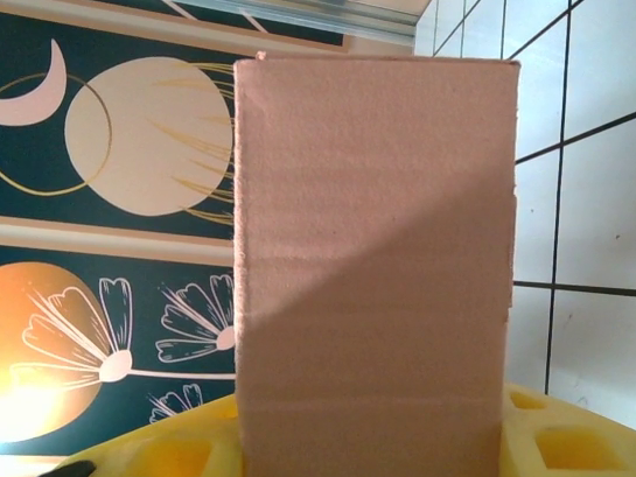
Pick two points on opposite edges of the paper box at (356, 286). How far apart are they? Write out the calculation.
True size ~ 4.3 cm
Opposite edges: (236, 285), (511, 288)
Size in pixels = sqrt((511 - 236)**2 + (288 - 285)**2) = 275 px
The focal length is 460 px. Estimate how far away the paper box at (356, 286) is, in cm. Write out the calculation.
Depth = focal length * true size / size in pixels = 460 * 4.3 / 275 = 7.2 cm
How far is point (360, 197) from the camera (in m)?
0.071
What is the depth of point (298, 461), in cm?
7.4
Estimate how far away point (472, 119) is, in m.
0.071
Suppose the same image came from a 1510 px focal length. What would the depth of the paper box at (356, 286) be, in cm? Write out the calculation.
Depth = focal length * true size / size in pixels = 1510 * 4.3 / 275 = 23.6 cm
